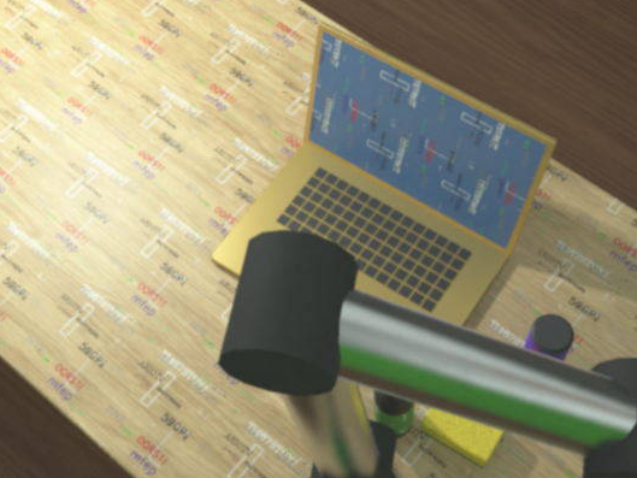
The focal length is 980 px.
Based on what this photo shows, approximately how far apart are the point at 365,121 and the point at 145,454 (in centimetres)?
54.6

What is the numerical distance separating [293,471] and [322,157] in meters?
0.476

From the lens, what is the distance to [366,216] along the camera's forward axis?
1.420 m

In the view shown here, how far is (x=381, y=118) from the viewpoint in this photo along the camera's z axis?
136.3cm

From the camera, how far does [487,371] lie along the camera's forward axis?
2.453 feet

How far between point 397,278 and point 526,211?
20.0 cm

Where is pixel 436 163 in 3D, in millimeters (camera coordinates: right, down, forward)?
(163, -105, 1353)

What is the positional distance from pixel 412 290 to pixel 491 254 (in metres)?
0.127

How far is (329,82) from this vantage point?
54.32 inches

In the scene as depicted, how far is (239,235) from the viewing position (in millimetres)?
1415

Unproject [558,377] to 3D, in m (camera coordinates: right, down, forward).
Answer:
(0.189, 0.109, 0.769)

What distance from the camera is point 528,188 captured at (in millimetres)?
1284

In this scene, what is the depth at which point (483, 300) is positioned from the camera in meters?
1.362

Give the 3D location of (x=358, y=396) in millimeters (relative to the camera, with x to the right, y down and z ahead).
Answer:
(36, 143, 885)

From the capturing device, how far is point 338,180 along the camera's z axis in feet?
4.765

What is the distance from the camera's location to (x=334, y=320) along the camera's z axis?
71.5 centimetres

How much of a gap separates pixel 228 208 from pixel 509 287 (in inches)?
16.73

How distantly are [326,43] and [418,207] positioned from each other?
0.271 m
